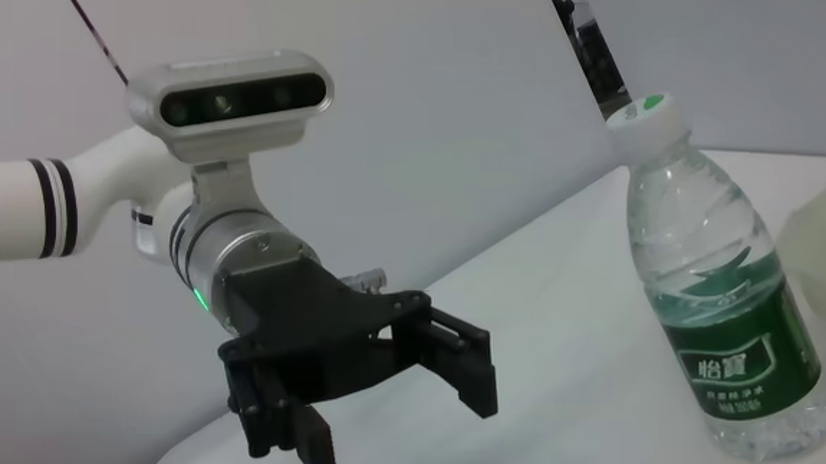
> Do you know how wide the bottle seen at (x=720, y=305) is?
Around 6.0 centimeters, I'd say.
